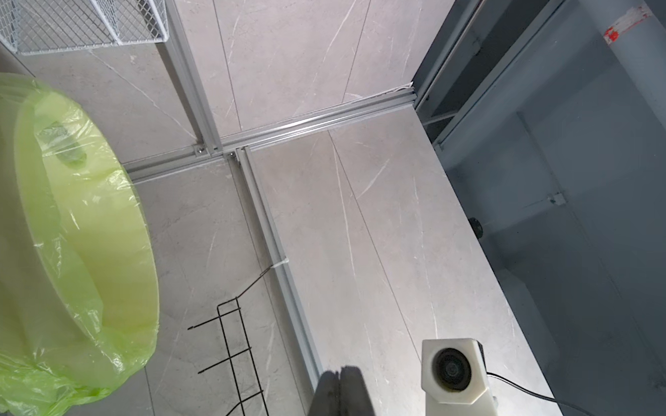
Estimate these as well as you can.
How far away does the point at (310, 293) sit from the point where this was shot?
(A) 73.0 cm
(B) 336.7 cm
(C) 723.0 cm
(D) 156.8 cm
(A)
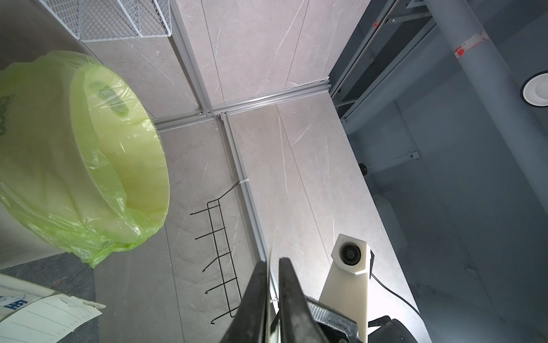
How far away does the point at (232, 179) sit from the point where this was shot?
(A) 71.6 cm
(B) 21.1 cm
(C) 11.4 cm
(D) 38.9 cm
(A)
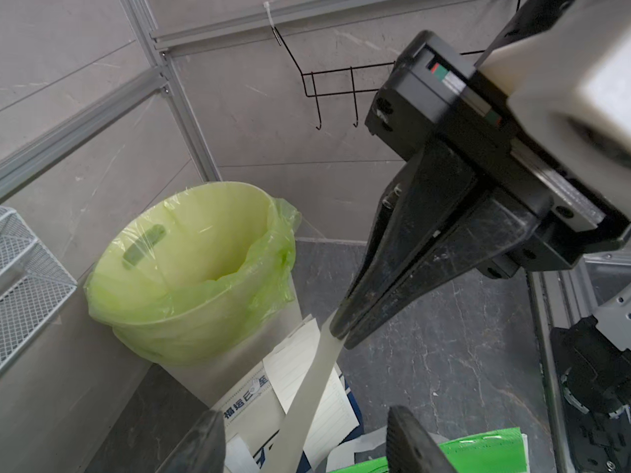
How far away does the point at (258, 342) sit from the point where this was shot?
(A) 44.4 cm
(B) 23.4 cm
(A)
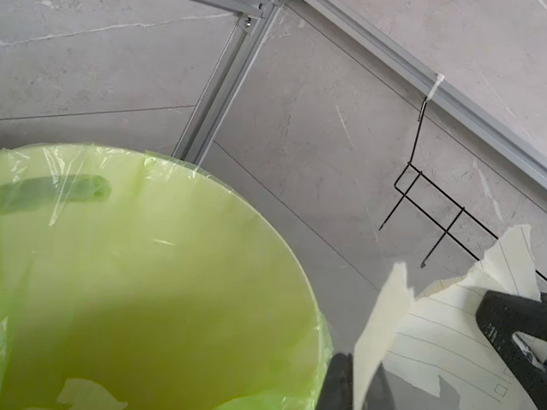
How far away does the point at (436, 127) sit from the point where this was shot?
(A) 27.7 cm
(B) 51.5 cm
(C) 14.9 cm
(B)
